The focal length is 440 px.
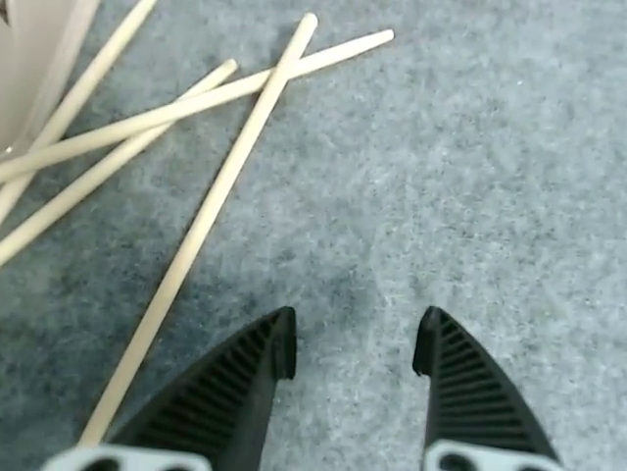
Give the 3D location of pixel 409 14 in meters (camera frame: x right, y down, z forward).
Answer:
(0.036, -0.092, 0.184)

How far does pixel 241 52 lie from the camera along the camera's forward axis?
0.172 meters

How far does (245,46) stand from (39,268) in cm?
10.8

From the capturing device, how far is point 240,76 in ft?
0.553

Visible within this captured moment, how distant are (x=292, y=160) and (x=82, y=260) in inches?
3.07

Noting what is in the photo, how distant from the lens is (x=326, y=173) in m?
0.161

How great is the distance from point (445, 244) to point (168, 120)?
4.27 inches

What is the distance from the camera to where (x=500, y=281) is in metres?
0.156

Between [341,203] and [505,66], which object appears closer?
[341,203]

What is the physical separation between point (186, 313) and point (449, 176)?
0.105 metres

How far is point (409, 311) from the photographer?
0.492 feet

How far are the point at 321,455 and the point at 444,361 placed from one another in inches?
2.39

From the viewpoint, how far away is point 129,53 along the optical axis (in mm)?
167

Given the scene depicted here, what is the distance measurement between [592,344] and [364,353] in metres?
0.079

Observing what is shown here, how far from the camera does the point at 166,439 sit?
0.080m

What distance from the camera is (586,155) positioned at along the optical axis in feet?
0.566

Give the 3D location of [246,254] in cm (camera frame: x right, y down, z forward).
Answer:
(-2.6, 0.6, 15.0)

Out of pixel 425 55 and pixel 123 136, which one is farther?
pixel 425 55

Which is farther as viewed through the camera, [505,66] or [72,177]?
[505,66]

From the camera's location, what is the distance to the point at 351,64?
17.5 cm

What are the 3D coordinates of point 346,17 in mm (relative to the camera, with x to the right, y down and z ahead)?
(9, -89, 180)
